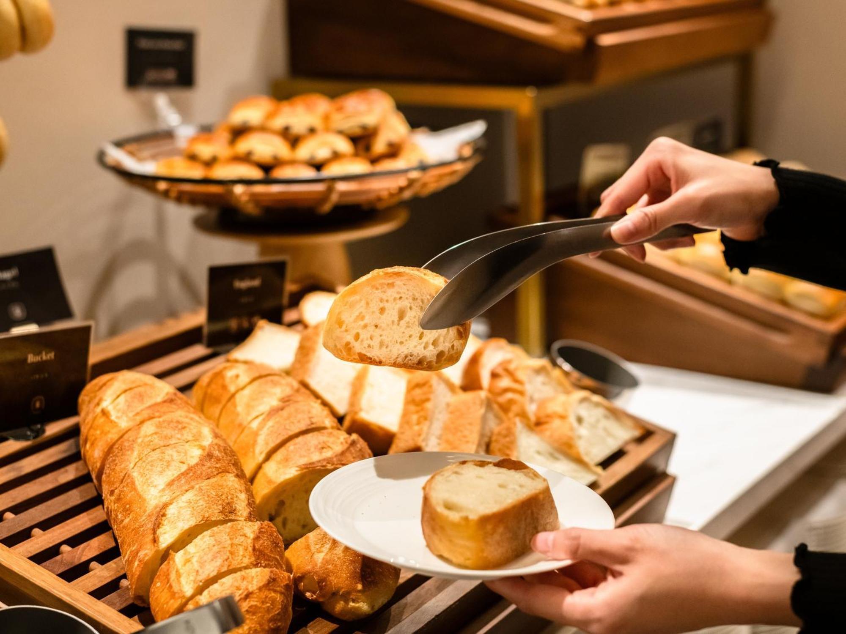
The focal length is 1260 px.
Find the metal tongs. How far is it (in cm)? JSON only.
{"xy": [514, 263], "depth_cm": 80.3}
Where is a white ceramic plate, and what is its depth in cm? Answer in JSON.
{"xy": [397, 502], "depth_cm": 80.3}
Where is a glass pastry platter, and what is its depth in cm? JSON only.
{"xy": [300, 188], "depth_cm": 113.4}
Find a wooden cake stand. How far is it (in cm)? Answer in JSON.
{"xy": [305, 239], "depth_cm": 120.5}
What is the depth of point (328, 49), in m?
1.592
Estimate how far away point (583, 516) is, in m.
0.804
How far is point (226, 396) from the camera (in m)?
0.956
